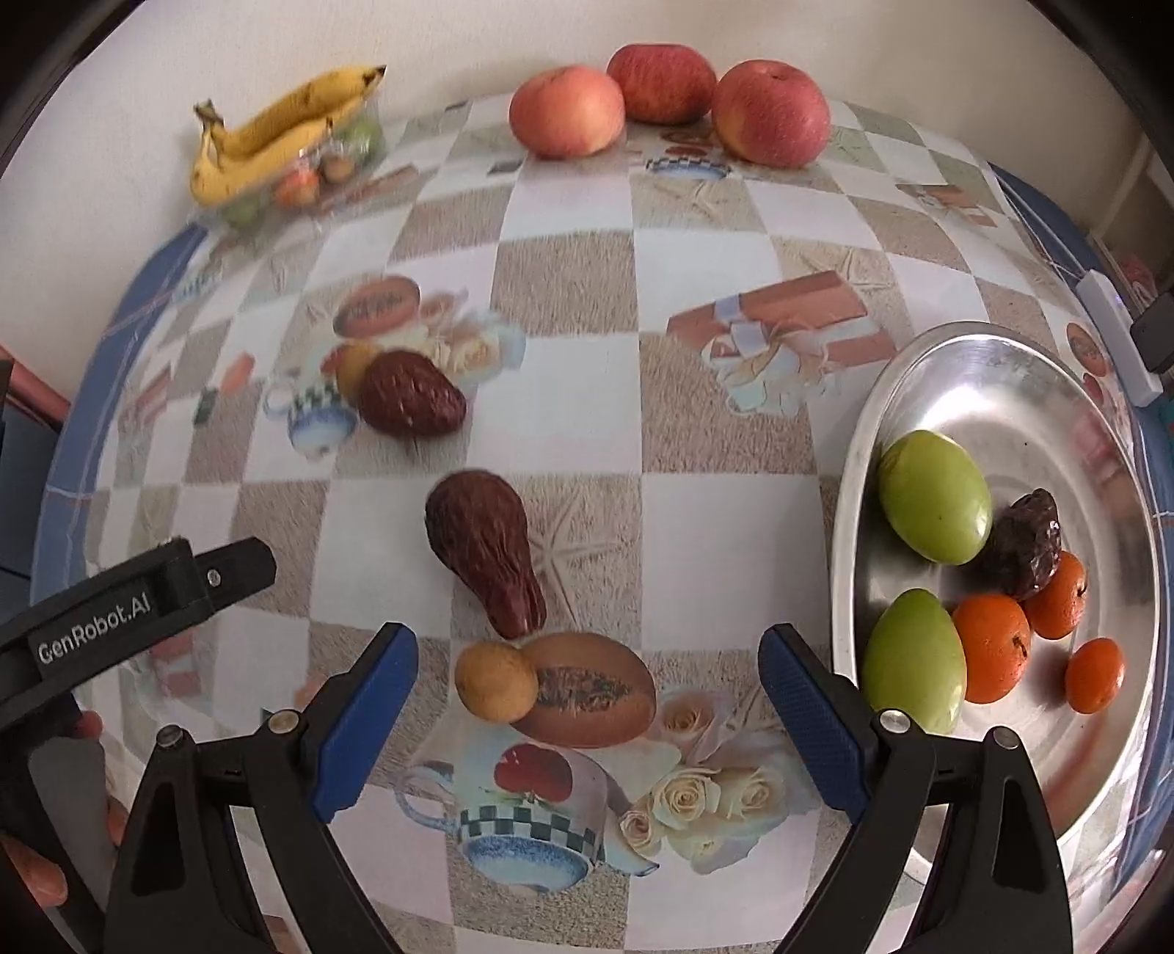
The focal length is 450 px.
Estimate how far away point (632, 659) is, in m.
0.137
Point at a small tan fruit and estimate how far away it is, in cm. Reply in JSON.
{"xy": [495, 680], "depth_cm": 11.9}
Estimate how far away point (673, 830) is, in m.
0.116
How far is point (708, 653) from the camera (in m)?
0.134
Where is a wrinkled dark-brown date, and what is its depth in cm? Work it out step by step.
Location: (475, 518)
Opposite edges: (464, 471), (501, 636)
Apparent size = sqrt((501 - 464)**2 + (636 - 471)**2) = 169 px
Actual size ~ 5.1 cm
Depth = focal length * actual size / apparent size = 450 * 5.1 / 169 = 13.6 cm
